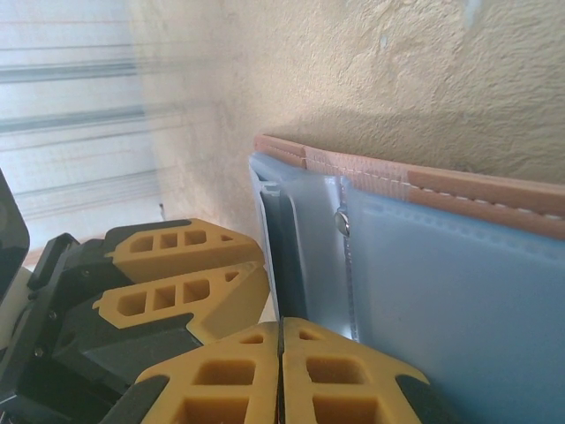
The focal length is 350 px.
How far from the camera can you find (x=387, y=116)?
82 mm

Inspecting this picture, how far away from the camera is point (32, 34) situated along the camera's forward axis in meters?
0.492

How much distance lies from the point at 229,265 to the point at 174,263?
0.94 inches

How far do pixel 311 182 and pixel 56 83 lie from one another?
595 millimetres

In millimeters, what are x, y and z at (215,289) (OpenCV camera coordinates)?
(-24, 30, 131)

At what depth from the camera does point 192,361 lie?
69 millimetres

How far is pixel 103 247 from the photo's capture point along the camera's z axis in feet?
0.506

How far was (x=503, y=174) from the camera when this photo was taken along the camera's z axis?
60 millimetres

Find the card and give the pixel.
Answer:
[281,256]

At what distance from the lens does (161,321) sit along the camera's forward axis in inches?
4.67

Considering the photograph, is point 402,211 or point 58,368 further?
point 58,368

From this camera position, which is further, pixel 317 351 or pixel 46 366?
pixel 46 366

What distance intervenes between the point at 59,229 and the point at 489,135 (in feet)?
2.284

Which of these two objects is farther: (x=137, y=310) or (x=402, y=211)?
(x=137, y=310)

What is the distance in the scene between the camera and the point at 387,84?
0.260ft

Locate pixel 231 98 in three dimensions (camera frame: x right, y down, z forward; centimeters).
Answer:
(-2.4, -5.6, 17.4)

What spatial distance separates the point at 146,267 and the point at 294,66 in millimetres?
102

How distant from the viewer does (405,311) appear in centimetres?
6.8
